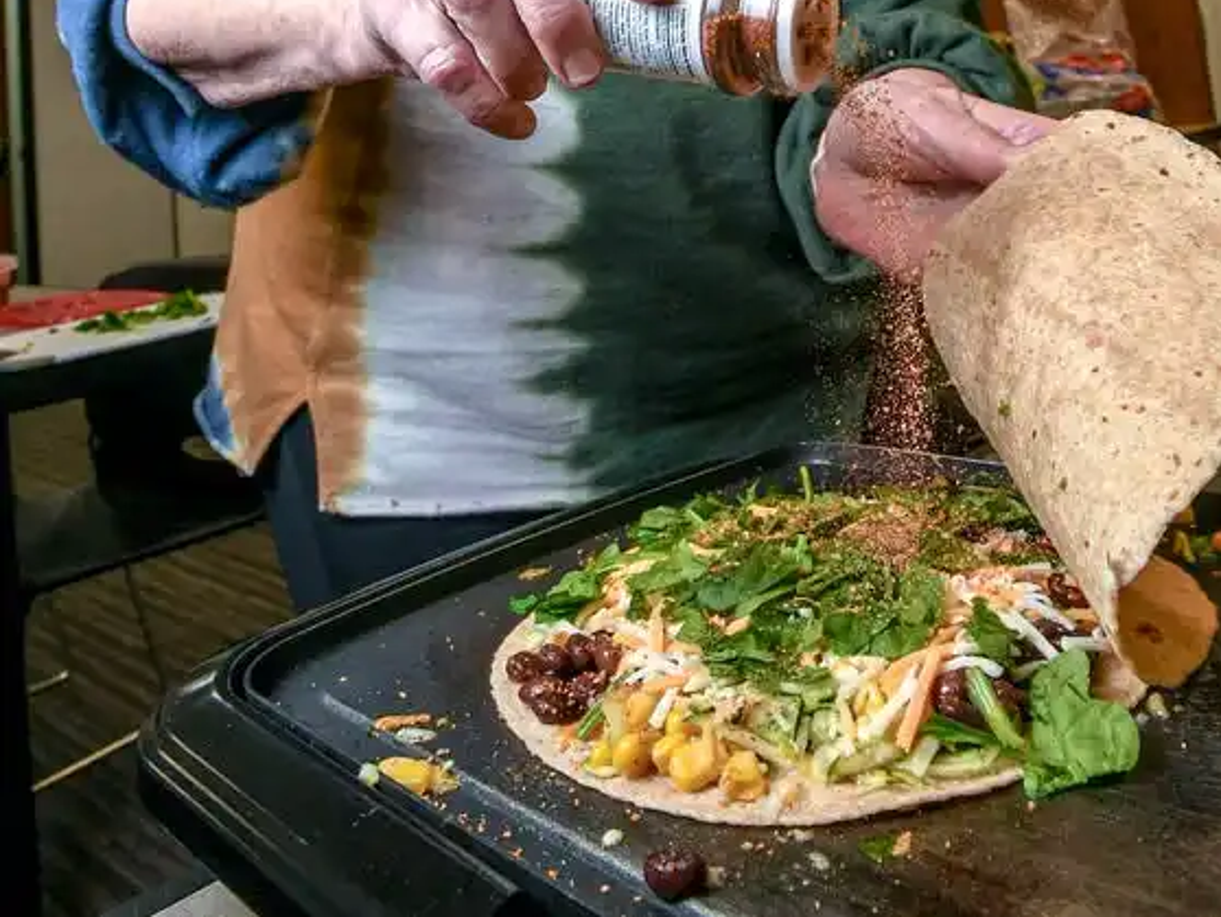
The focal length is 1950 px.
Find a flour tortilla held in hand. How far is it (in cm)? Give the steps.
Location: (1117, 353)
Edges: (1099, 112), (1147, 681)
Apparent span = √((1147 - 1099)² + (681 - 112)²) = 571 px
True span ≈ 20.0 cm
Distance = focal length × true span / apparent span = 1950 × 20.0 / 571 = 68.3 cm
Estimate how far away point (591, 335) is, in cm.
84.9
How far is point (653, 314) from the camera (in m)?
0.853
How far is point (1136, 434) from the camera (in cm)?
63.5
